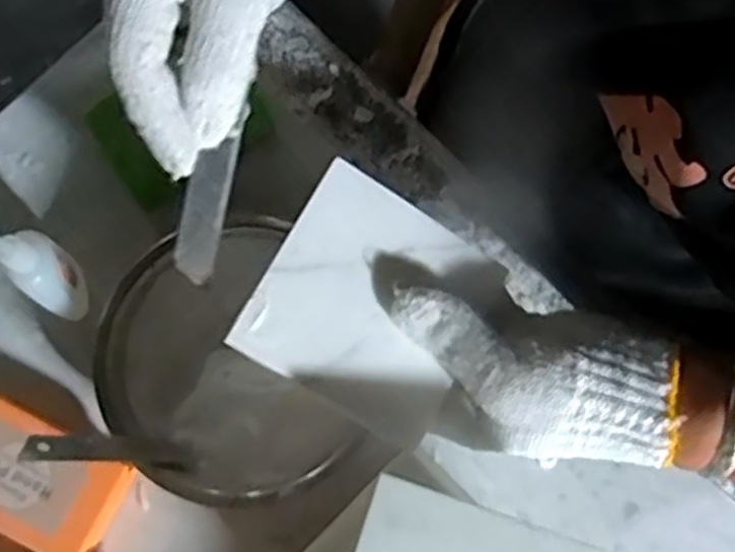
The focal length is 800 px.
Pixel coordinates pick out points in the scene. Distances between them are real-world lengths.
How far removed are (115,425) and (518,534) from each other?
0.713 ft

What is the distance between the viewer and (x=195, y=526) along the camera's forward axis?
434mm

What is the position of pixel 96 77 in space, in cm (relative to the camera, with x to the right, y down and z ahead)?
(-16.2, -11.7, 48.9)

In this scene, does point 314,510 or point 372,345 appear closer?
point 372,345

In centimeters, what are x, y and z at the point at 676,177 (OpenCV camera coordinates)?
(9.6, -3.0, 25.0)

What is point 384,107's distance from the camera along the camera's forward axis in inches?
20.20

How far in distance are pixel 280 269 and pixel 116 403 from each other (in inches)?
5.08

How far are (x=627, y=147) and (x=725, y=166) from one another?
0.156ft

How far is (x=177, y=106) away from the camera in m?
0.338

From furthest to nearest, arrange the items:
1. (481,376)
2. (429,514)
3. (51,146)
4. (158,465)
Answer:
(51,146)
(158,465)
(481,376)
(429,514)

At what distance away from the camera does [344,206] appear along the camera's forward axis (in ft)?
1.221

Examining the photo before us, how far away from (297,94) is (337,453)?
0.227 metres

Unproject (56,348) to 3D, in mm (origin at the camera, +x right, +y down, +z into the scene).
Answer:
(-178, 42, 458)

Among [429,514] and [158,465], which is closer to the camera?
[429,514]

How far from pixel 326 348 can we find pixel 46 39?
1.213 metres

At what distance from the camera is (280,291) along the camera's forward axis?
357 millimetres

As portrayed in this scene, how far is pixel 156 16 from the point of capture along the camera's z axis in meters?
0.323

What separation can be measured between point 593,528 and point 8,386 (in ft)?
1.120

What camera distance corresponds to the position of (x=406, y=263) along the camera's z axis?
376 millimetres

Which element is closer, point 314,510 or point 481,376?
point 481,376

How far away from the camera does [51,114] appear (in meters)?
0.486

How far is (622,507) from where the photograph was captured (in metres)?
0.442

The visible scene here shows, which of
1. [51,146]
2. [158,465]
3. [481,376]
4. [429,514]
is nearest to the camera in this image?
[429,514]
